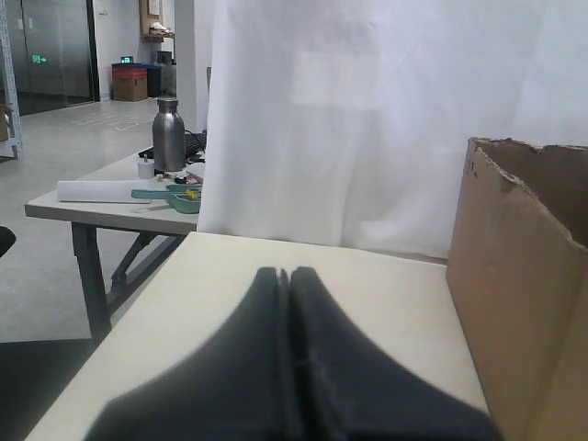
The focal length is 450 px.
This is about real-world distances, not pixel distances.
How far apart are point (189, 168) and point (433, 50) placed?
57.0cm

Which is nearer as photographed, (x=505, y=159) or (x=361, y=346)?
(x=361, y=346)

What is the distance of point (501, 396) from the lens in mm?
381

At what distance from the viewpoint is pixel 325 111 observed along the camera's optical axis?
2.120 ft

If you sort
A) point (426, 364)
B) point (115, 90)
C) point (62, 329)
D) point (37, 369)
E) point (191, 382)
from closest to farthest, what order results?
point (191, 382)
point (426, 364)
point (37, 369)
point (62, 329)
point (115, 90)

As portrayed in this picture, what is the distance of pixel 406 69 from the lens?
62.1 cm

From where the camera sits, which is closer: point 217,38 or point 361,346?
point 361,346

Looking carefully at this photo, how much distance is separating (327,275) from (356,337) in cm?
54.6

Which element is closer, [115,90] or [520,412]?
[520,412]

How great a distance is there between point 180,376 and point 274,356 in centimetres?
1.6

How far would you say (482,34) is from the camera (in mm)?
600

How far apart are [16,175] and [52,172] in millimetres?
186

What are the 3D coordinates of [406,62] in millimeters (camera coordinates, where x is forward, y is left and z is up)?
(618, -155, 187)

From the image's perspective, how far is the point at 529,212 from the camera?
366mm

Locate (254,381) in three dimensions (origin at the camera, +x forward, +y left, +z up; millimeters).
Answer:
(64, 5, -25)

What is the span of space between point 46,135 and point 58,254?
6.756ft

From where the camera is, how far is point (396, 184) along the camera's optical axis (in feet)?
2.231

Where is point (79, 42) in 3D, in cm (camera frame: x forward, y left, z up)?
(460.5, 214.5, 158.6)

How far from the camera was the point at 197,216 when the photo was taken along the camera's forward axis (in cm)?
77.2

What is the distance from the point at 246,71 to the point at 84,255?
456 mm

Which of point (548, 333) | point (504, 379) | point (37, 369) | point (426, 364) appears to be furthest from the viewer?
point (37, 369)

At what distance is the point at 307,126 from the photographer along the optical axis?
0.654 m

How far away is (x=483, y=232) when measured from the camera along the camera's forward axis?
1.589 ft
